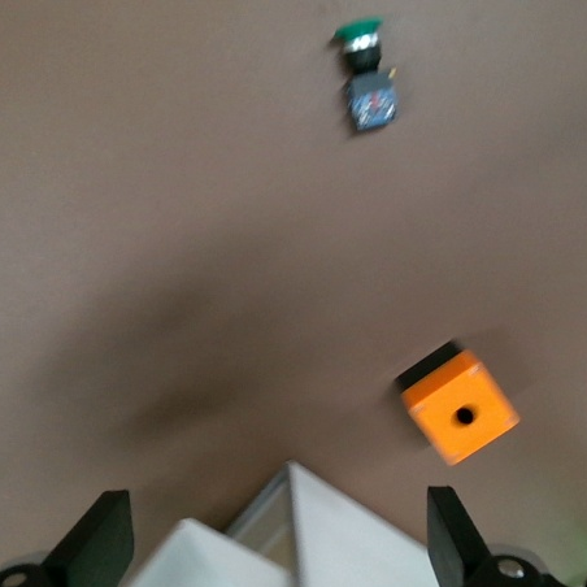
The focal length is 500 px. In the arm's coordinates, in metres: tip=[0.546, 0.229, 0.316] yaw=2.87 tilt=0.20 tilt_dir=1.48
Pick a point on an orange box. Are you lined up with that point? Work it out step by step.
Orange box: pixel (453, 399)
Going straight down, the gripper lands at: (285, 273)
Error right in the picture ≈ 0.149 m
Error up in the picture ≈ -0.107 m
Picture right, in the arm's axes = (cos(yaw), sin(yaw)) = (cos(2.87), sin(2.87)) = (-0.963, 0.268)
Picture up, in the arm's axes = (-sin(yaw), cos(yaw)) = (-0.268, -0.963)
Move = error right × picture right + error up × picture up = 0.149 × (-0.963, 0.268) + (-0.107) × (-0.268, -0.963) = (-0.115, 0.143) m
New position = tip + move = (0.546, 0.229) + (-0.115, 0.143) = (0.431, 0.372) m
Length of the move = √((-0.115)² + 0.143²) = 0.184 m
Lined up (within 0.02 m)? 0.184 ≥ 0.02, so no
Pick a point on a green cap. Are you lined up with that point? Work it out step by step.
Green cap: pixel (352, 31)
Going straight down, the gripper lands at: (285, 273)
Error right in the picture ≈ 0.058 m
Error up in the picture ≈ 0.196 m
Picture right, in the arm's axes = (cos(yaw), sin(yaw)) = (cos(2.87), sin(2.87)) = (-0.963, 0.268)
Picture up, in the arm's axes = (-sin(yaw), cos(yaw)) = (-0.268, -0.963)
Move = error right × picture right + error up × picture up = 0.058 × (-0.963, 0.268) + 0.196 × (-0.268, -0.963) = (-0.108, -0.173) m
New position = tip + move = (0.546, 0.229) + (-0.108, -0.173) = (0.438, 0.056) m
Length of the move = √((-0.108)² + (-0.173)²) = 0.204 m
Lined up (within 0.02 m)? 0.204 ≥ 0.02, so no
